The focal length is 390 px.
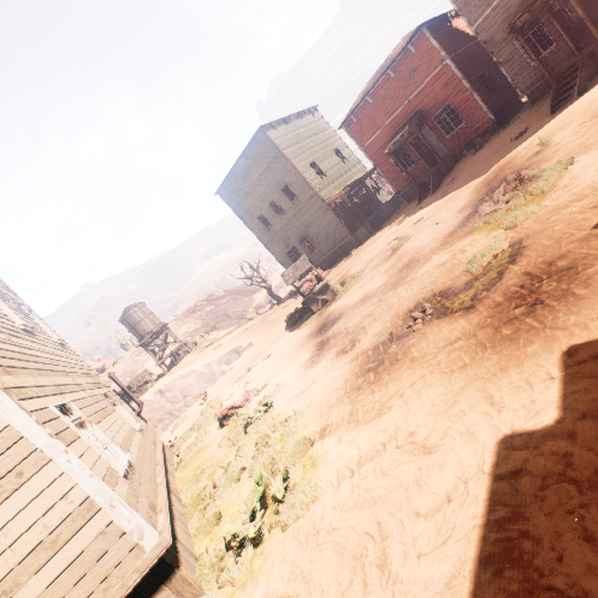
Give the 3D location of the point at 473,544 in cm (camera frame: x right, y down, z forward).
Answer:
(137, 191, 298)

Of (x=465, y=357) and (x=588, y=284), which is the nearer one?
(x=588, y=284)

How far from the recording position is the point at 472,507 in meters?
3.24

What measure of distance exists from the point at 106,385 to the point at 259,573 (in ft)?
39.5

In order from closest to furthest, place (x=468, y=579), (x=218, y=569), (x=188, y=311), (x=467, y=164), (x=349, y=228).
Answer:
(x=468, y=579) < (x=218, y=569) < (x=467, y=164) < (x=349, y=228) < (x=188, y=311)

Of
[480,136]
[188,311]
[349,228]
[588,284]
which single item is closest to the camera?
[588,284]

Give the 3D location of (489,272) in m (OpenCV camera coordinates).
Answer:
(3.54, -0.50, 6.84)

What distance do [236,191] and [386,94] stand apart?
48.8 feet

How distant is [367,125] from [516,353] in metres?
23.6

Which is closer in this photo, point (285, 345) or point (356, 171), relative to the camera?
point (285, 345)

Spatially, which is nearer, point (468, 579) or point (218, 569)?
point (468, 579)

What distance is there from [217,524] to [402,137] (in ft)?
68.3

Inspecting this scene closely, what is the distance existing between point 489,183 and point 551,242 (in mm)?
7525

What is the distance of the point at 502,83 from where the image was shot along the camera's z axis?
2116 centimetres

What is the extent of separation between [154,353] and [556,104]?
34.5 m

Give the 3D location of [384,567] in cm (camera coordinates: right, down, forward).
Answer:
(78, 239, 350)

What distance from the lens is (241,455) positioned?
9.15 meters

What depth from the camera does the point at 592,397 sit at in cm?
313

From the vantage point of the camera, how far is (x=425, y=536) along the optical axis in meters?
3.40

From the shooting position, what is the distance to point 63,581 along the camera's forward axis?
16.1 feet

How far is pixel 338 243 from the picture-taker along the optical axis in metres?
29.7

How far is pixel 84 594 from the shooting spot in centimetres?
495

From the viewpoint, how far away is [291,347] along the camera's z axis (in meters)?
15.4
